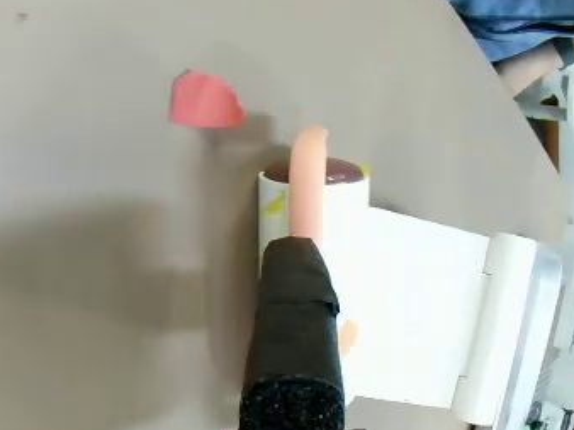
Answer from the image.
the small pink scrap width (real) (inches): 0.8
